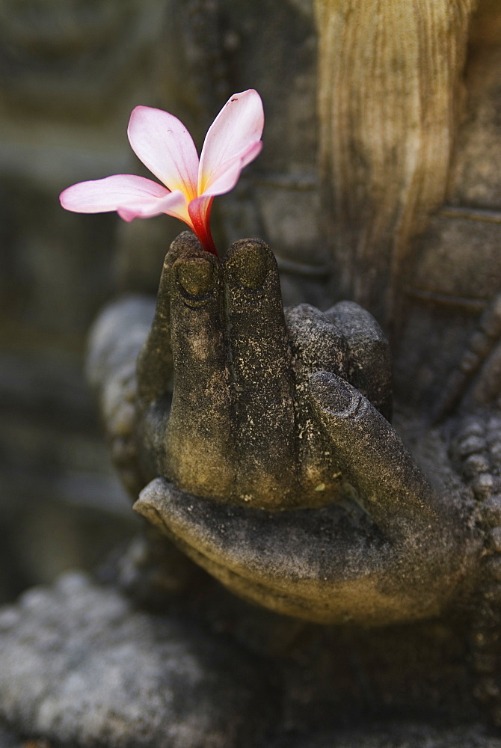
Query: I need the length of the stone hand sculpture @ column 279, row 446. Use centimetres.
Result: ~15.7 cm
Query: I need the length of the pink petal @ column 125, row 198. Use centimetres.
Result: ~4.1 cm
Query: How much jaw opening does the pink frangipani flower @ column 177, row 167 require? Use centimetres.
Result: ~6.9 cm
Query: For my lab report, what is the width of the stone hand sculpture @ column 279, row 446? Use centimetres.
Result: ~10.5 cm
